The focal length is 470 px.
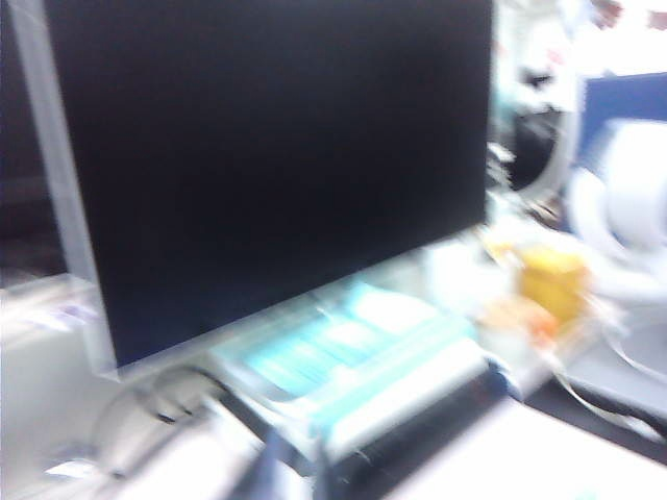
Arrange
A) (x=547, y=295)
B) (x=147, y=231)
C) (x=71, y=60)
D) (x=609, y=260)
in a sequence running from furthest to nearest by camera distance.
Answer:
(x=609, y=260) → (x=547, y=295) → (x=147, y=231) → (x=71, y=60)

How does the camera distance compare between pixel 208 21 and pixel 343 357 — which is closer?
pixel 208 21

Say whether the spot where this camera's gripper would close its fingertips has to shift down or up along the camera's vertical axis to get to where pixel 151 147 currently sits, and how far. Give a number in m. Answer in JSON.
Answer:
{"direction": "up", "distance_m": 0.114}

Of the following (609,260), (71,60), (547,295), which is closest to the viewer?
(71,60)

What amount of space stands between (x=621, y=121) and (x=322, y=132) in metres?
0.644

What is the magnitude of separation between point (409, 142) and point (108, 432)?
461mm

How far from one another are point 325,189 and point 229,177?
0.105 metres

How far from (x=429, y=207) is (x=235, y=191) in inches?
10.72

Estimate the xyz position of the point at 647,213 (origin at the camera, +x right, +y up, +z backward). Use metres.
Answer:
(0.481, 0.060, -0.749)

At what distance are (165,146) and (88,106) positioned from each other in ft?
0.182

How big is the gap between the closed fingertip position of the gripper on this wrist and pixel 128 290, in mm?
300

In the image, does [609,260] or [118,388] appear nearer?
[118,388]

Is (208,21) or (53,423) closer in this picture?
(208,21)

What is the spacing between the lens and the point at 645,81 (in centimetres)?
79.3

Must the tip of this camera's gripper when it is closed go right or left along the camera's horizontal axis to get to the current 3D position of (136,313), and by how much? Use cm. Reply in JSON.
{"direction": "left", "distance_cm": 14.7}

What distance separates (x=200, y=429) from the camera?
1.833 feet

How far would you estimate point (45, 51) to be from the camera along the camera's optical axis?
30.0 centimetres

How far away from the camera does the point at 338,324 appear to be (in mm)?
577

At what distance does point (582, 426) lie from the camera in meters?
0.523

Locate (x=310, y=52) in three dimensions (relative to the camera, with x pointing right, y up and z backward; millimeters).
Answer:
(-29, 178, -425)

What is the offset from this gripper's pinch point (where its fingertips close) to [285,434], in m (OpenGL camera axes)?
(-0.045, -0.137, -0.358)

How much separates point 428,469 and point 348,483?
0.104 m

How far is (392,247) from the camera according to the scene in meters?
0.548

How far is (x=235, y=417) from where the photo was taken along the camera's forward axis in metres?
0.502

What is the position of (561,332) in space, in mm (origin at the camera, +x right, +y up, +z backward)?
(321, -120, -697)

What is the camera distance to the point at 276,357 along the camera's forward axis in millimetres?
511

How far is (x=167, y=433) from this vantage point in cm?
54.6
